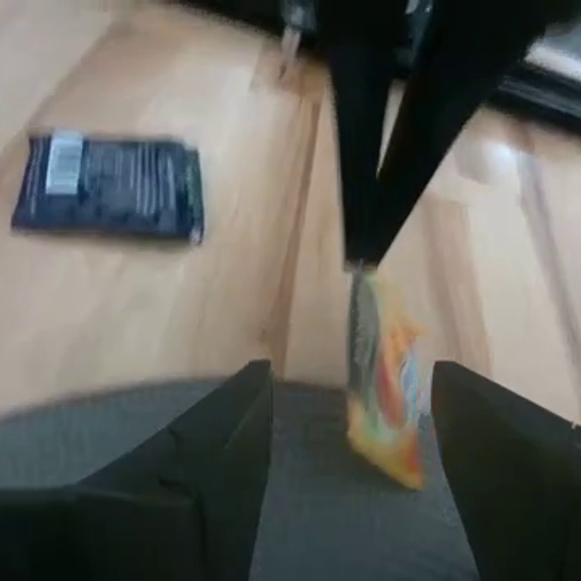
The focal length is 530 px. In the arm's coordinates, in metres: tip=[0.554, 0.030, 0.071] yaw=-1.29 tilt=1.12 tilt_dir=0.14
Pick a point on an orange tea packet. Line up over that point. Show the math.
Orange tea packet: pixel (383, 330)
Going straight down, the gripper lands at: (274, 510)
Gap right in the image ≈ 0.018 m
Gap up in the image ≈ 0.034 m
Image right, in the arm's axes = (cos(yaw), sin(yaw)) = (cos(-1.29), sin(-1.29)) = (0.277, -0.961)
Image up, in the arm's axes = (-sin(yaw), cos(yaw)) = (0.961, 0.277)
Move = gap right × image right + gap up × image up = 0.018 × (0.277, -0.961) + 0.034 × (0.961, 0.277) = (0.038, -0.008) m
Target = tip + move = (0.554, 0.030) + (0.038, -0.008) = (0.592, 0.022) m
Distance to move = √(0.038² + (-0.008)²) = 0.039 m
Lined up to begin with (within 0.02 m)? 0.039 ≥ 0.02, so no
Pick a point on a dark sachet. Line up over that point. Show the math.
Dark sachet: pixel (107, 186)
Going straight down, the gripper lands at: (274, 510)
Gap right in the image ≈ -0.080 m
Gap up in the image ≈ 0.122 m
Image right, in the arm's axes = (cos(yaw), sin(yaw)) = (cos(-1.29), sin(-1.29)) = (0.277, -0.961)
Image up, in the arm's axes = (-sin(yaw), cos(yaw)) = (0.961, 0.277)
Move = gap right × image right + gap up × image up = -0.080 × (0.277, -0.961) + 0.122 × (0.961, 0.277) = (0.095, 0.111) m
Target = tip + move = (0.554, 0.030) + (0.095, 0.111) = (0.649, 0.141) m
Distance to move = √(0.095² + 0.111²) = 0.146 m
Lined up to begin with (within 0.02 m)? 0.146 ≥ 0.02, so no
